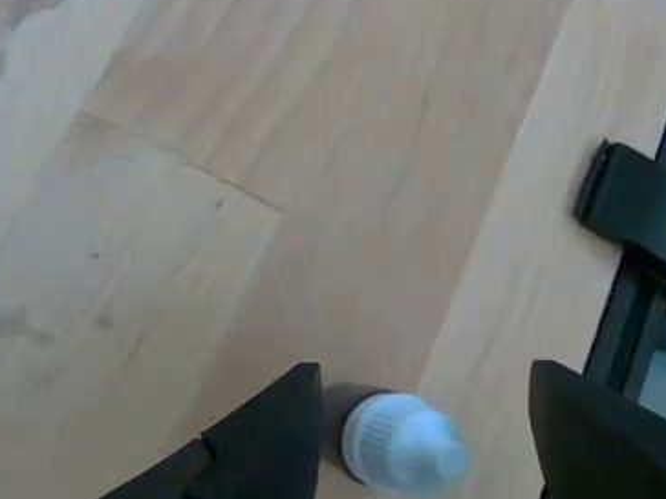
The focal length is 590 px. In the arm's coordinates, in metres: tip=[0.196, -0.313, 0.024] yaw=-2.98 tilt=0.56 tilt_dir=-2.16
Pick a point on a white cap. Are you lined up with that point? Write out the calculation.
White cap: at (405, 454)
Going straight down, the gripper lands at: (362, 367)
Offset right in the image ≈ -0.003 m
Offset up in the image ≈ -0.014 m
Image right, in the arm's axes = (cos(yaw), sin(yaw)) = (cos(-2.98), sin(-2.98)) = (-0.987, -0.161)
Image up, in the arm's axes = (-sin(yaw), cos(yaw)) = (0.161, -0.987)
Move = offset right · image right + offset up · image up = -0.003 · (-0.987, -0.161) + (-0.014) · (0.161, -0.987) = (0.001, 0.014) m
Target = tip + move = (0.196, -0.313) + (0.001, 0.014) = (0.197, -0.299) m
Distance to move = √(0.001² + 0.014²) = 0.014 m
Lined up (within 0.02 m)? 0.014 < 0.02, so yes
